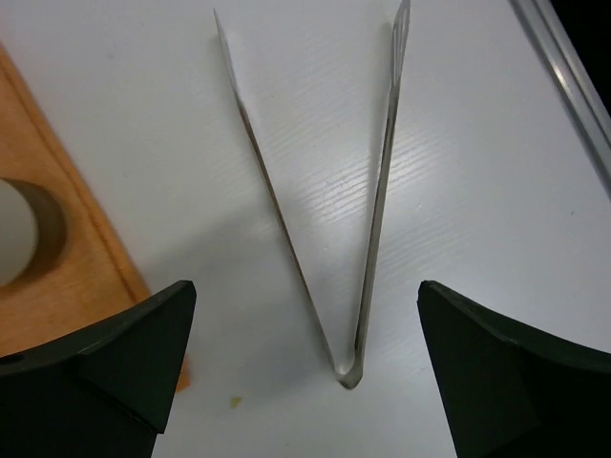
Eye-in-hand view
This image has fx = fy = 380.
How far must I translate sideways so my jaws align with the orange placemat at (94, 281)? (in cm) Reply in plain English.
Should be 15.1 cm left.

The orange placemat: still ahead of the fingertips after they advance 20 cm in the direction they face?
No.

